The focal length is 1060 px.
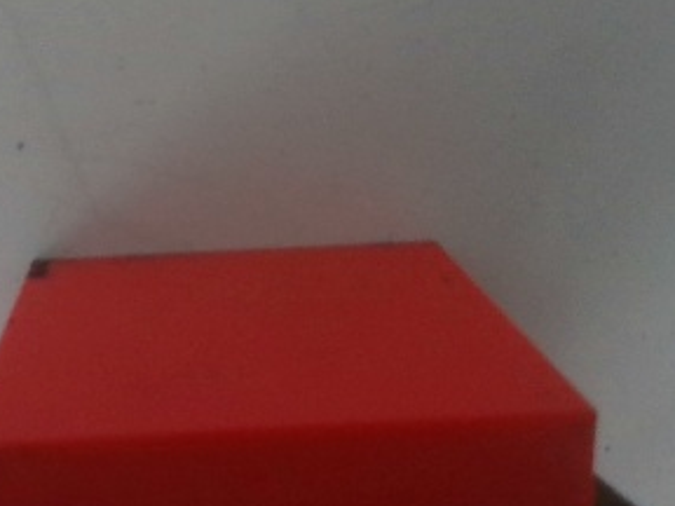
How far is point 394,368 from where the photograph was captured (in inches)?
3.83

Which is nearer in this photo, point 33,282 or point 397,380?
point 397,380

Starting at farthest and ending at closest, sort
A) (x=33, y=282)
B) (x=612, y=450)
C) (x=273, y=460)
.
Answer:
(x=612, y=450) → (x=33, y=282) → (x=273, y=460)

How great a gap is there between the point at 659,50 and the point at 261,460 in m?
0.080

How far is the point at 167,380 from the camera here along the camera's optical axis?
9.3 cm

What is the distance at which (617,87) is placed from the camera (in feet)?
0.446

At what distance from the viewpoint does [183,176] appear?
0.127 m

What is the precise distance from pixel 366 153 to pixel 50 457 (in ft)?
0.205

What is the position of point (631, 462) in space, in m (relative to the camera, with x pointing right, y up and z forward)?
(0.040, -0.029, 0.151)

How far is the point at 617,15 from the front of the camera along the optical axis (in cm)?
13.4

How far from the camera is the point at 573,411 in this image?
0.307 feet

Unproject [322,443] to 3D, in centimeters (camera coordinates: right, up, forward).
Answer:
(-0.1, -1.5, 8.6)

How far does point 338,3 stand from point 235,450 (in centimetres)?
6.1

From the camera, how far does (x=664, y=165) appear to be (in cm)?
14.1

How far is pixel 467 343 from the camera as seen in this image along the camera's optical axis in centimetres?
10.5

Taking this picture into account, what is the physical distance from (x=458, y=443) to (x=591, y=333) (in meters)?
0.060

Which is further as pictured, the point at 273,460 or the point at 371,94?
the point at 371,94

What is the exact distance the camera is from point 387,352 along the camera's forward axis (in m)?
0.101

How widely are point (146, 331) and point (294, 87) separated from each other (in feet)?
0.126

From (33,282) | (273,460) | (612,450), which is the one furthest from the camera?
(612,450)

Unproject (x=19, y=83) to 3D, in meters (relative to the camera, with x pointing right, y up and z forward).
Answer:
(-0.037, 0.020, 0.121)

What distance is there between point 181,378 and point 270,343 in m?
0.011

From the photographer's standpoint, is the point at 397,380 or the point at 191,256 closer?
the point at 397,380
